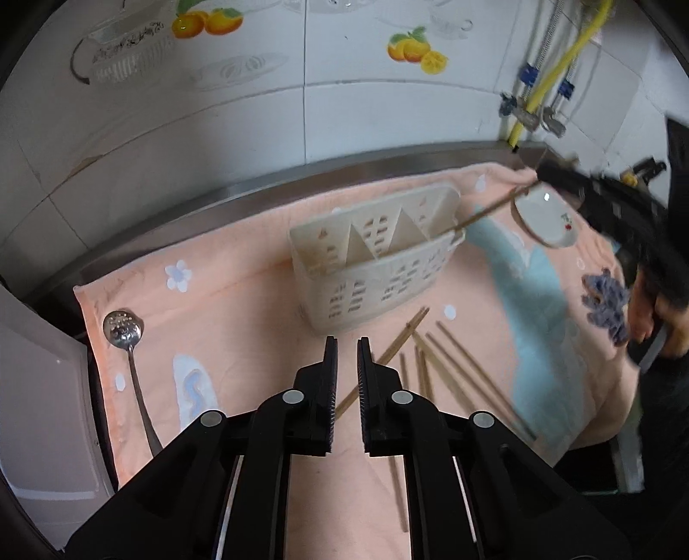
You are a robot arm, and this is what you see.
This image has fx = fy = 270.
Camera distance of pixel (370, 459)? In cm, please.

24.7 cm, roughly.

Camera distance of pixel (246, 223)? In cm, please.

31.1 cm, roughly.

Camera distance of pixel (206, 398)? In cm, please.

26.6 cm, roughly.

